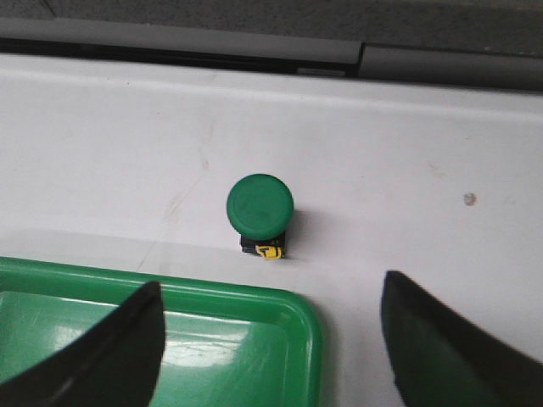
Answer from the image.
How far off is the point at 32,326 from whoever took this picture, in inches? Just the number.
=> 11.3
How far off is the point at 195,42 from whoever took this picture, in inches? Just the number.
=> 13.3
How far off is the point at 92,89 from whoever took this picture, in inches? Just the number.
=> 13.8
